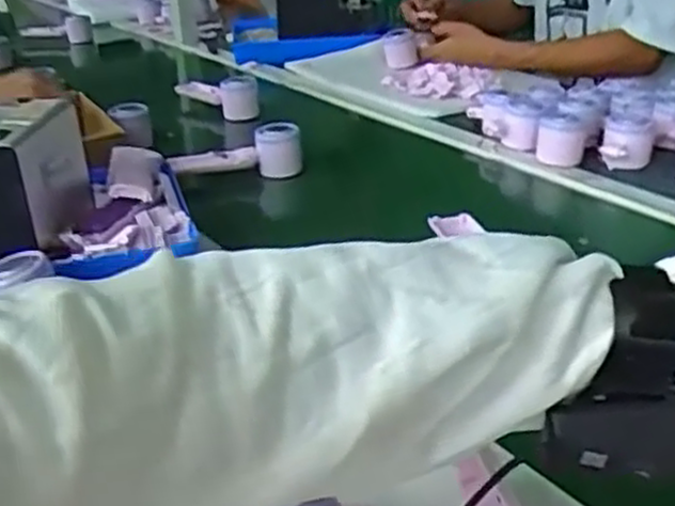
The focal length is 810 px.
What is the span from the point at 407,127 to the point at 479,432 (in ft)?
2.853

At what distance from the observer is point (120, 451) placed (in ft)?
0.860

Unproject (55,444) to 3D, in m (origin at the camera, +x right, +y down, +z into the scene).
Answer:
(-0.088, 0.060, 0.249)

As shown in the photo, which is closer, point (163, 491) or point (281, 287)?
point (163, 491)

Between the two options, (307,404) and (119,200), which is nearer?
(307,404)

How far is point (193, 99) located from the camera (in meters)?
1.215

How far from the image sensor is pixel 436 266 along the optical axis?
13.24 inches

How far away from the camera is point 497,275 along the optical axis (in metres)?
0.339

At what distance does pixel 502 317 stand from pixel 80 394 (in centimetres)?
16.5

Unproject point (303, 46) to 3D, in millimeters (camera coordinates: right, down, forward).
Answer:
(-61, -373, 1458)

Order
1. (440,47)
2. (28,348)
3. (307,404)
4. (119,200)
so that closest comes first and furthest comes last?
(28,348)
(307,404)
(119,200)
(440,47)

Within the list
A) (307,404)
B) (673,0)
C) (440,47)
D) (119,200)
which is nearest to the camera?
(307,404)

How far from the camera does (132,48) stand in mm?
1738

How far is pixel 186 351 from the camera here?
288mm

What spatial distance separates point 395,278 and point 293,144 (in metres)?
0.688

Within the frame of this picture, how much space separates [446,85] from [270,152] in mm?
366

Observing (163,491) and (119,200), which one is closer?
(163,491)

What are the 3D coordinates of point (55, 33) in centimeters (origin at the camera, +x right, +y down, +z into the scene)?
(-57.4, -44.6, 162.4)

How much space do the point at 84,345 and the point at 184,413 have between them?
0.044 metres

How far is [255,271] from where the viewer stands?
1.072ft

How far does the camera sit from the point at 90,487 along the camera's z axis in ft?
0.834

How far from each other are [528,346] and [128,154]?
63.5 cm

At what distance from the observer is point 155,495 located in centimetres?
27.4
